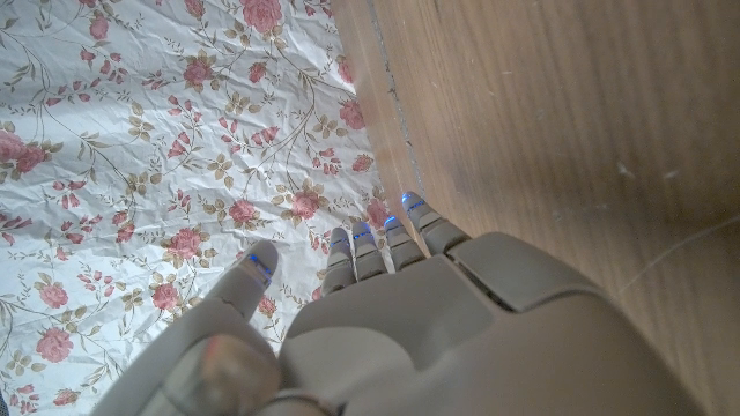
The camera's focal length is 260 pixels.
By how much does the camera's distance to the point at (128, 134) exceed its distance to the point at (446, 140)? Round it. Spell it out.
thirty-one centimetres
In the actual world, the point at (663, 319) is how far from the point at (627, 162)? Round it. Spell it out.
five centimetres
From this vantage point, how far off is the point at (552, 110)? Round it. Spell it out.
eleven centimetres
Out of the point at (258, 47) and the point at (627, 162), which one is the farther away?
the point at (258, 47)
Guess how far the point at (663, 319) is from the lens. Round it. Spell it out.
nine centimetres
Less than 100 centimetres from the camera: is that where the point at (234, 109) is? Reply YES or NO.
YES
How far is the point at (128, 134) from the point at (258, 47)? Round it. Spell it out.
thirty-one centimetres
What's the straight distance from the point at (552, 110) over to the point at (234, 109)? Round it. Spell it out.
fifty-six centimetres
